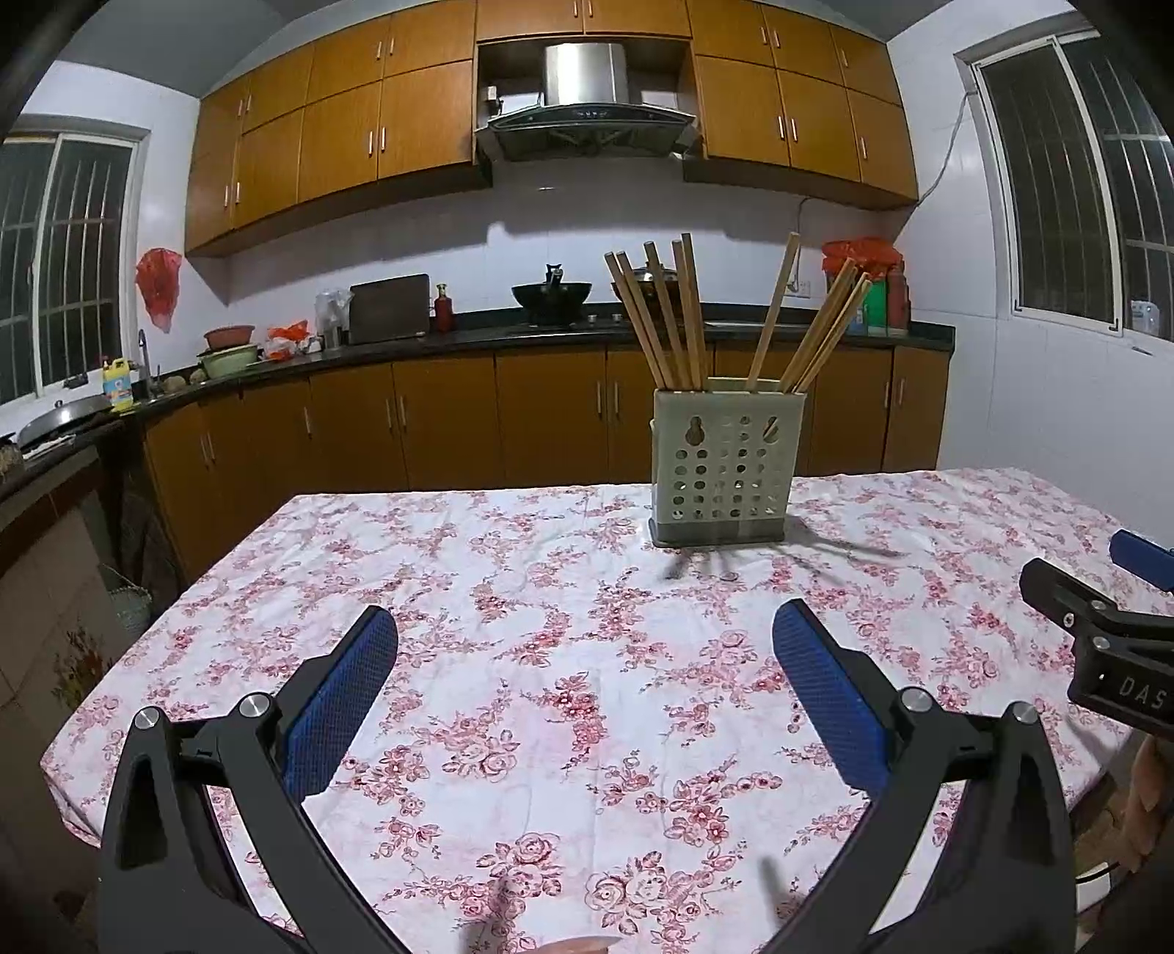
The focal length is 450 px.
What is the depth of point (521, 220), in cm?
183.7
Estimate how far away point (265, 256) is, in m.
1.802
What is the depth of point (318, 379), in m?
1.491
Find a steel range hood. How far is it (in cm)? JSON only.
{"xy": [588, 117], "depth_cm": 131.1}
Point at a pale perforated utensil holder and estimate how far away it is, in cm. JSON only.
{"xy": [723, 445], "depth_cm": 37.4}
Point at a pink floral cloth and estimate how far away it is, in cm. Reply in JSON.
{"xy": [588, 746], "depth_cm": 20.9}
